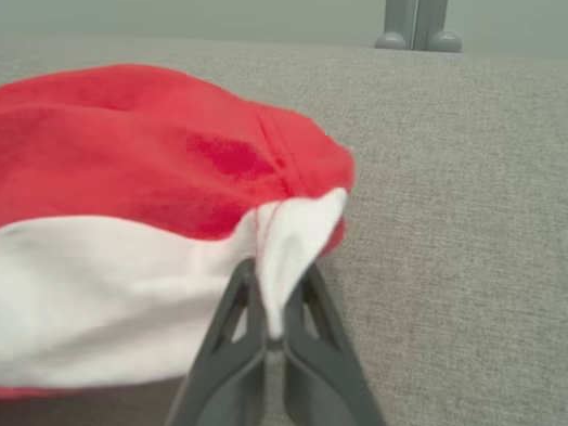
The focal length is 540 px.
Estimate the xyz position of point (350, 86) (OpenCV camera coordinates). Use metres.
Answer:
(0.036, -0.069, 0.296)

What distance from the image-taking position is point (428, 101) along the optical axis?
27.9 cm

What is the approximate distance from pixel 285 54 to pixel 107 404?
9.53 inches

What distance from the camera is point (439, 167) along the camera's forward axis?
23.3 centimetres

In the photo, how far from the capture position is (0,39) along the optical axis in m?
0.38

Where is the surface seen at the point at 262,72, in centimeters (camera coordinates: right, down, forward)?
(-1.3, -8.3, 31.5)

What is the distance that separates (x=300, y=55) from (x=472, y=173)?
0.15 metres

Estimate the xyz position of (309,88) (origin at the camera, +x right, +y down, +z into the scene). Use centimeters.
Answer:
(1.4, -6.8, 29.5)

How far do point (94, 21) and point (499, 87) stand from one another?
54.6 centimetres

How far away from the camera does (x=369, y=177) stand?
0.23m

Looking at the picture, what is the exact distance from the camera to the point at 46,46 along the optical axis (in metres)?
0.36

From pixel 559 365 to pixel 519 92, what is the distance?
0.569 feet

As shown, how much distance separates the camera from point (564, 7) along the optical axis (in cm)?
54.9

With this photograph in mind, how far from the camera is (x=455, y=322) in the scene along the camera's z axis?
170mm

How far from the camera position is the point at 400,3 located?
1.898 ft

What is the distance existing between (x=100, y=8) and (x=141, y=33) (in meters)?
0.06

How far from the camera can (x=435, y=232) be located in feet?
0.66
